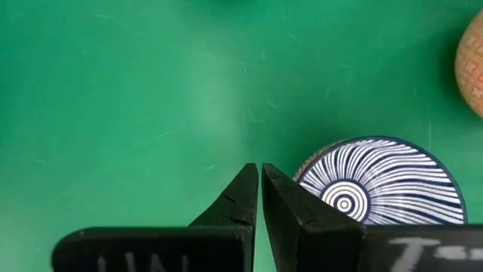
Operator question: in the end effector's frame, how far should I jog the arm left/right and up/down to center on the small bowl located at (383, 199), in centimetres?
Right 8.9 centimetres; down 4.5 centimetres.
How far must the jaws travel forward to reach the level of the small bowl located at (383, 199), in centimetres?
5.1 centimetres.
